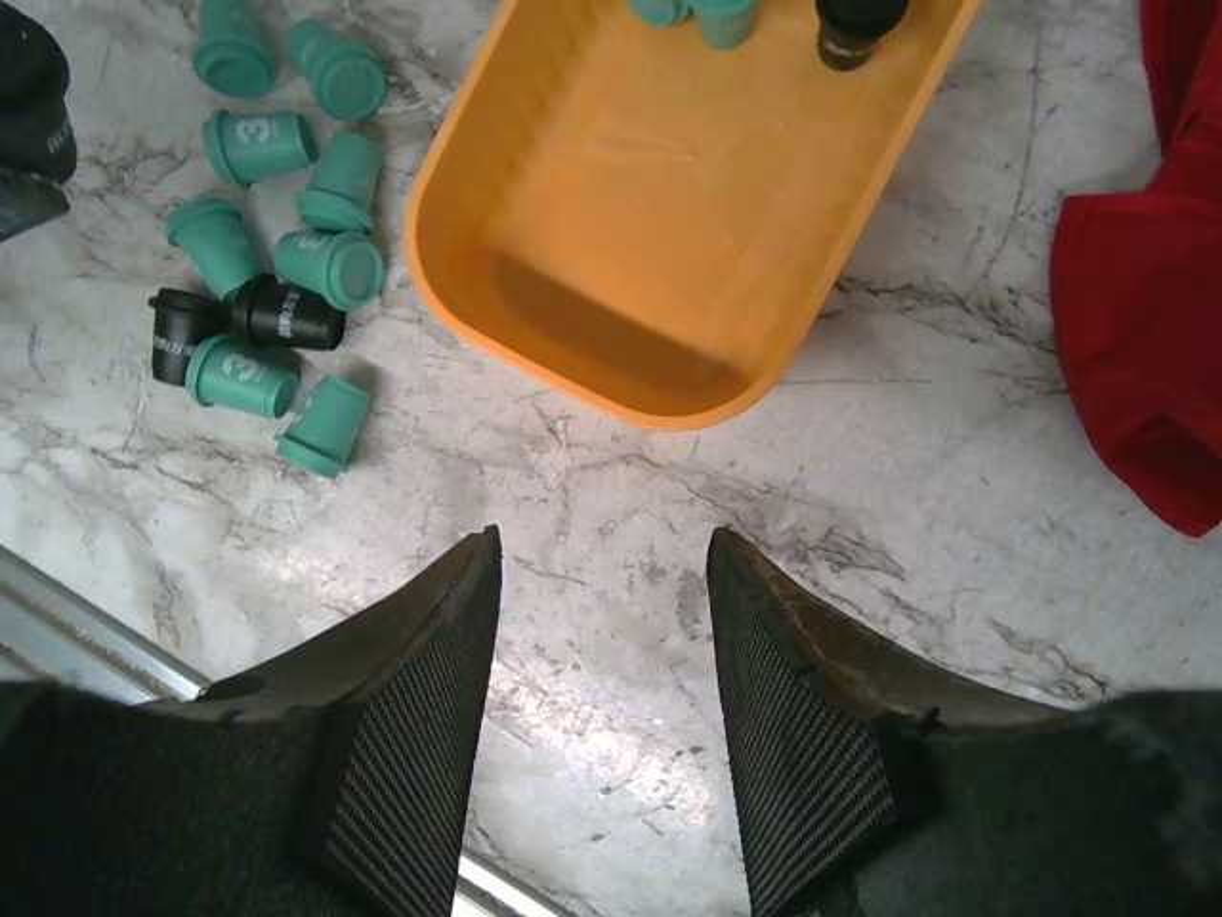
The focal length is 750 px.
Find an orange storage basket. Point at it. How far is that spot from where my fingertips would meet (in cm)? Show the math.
Where the fingertips would meet: at (586, 553), depth: about 14.9 cm
Orange storage basket: at (642, 201), depth: about 34.6 cm
Ahead = object depth - fingertip depth = 34.6 - 14.9 = 19.7 cm
Right of the fingertips: about 1.8 cm
Down from the fingertips: about -13.9 cm
Straight-line distance = sqrt(ahead^2 + right^2 + down^2) = sqrt(19.7^2 + 1.8^2 + (-13.9)^2) = 24.2 cm
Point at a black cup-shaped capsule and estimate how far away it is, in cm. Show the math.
Position in the image: (277, 314)
Edge pixels: (234, 309), (342, 315)
Apparent size = sqrt((342 - 234)^2 + (315 - 309)^2) = 108 px
Physical size: about 4.8 cm
Distance from the camera = focal length * physical size / apparent size = 750 * 4.8 / 108 = 33.3 cm
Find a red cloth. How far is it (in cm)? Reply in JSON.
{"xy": [1135, 256], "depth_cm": 29.8}
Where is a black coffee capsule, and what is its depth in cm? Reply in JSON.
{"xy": [188, 319], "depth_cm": 35.1}
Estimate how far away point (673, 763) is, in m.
0.344
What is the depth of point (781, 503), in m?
0.338
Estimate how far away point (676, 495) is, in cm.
34.5
